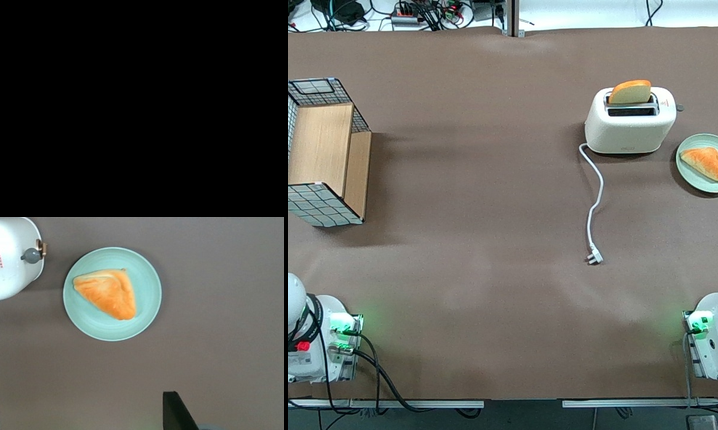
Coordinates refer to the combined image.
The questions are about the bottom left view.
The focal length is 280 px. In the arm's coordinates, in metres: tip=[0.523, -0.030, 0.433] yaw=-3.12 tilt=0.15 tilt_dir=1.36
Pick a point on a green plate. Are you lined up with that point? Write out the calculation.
Green plate: at (148, 312)
Spot straight below the gripper: (103, 262)
Offset right in the image ≈ 0.093 m
Offset up in the image ≈ -0.106 m
Image right, in the arm's axes = (cos(yaw), sin(yaw)) = (cos(-3.12), sin(-3.12)) = (-1.000, -0.022)
Image up, in the arm's axes = (-sin(yaw), cos(yaw)) = (0.022, -1.000)
Move = offset right × image right + offset up × image up = 0.093 × (-1.000, -0.022) + (-0.106) × (0.022, -1.000) = (-0.095, 0.104) m
Goal = tip + move = (0.523, -0.030) + (-0.095, 0.104) = (0.428, 0.074) m
Length of the move = √((-0.095)² + 0.104²) = 0.141 m
Lined up (within 0.02 m)? 0.141 ≥ 0.02, so no
